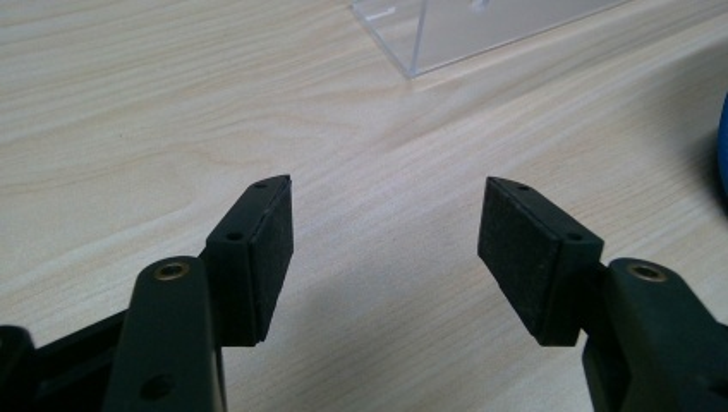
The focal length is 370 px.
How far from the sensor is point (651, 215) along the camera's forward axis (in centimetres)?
14.4

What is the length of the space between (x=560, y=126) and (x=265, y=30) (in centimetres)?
15.0

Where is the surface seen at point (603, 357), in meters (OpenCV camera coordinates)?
(0.045, 0.028, 0.069)

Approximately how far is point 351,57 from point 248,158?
0.243 ft

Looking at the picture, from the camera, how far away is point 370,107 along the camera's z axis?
0.545ft

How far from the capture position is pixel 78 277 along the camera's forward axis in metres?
0.12

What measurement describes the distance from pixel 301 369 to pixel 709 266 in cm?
14.8

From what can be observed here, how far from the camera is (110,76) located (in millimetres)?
170

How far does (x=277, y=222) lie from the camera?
87 mm

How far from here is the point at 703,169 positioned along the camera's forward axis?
0.514 feet

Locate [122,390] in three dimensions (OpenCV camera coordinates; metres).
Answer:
(-0.029, 0.022, 0.045)

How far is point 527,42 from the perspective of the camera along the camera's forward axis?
192 millimetres

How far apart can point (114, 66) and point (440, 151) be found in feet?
0.51

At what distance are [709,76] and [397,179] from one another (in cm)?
17.2

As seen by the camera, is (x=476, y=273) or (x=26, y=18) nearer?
(x=476, y=273)

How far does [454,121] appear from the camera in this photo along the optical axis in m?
0.16

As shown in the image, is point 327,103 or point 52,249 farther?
point 327,103

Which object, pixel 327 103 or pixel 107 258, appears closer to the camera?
pixel 107 258

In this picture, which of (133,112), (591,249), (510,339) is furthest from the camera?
(133,112)

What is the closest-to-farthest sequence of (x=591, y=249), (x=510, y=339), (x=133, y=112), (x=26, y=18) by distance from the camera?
(x=591, y=249), (x=510, y=339), (x=133, y=112), (x=26, y=18)

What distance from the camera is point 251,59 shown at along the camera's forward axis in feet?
0.59

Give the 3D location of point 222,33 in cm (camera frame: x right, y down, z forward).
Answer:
(-7.2, -8.7, 18.7)

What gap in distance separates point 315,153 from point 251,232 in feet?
0.28
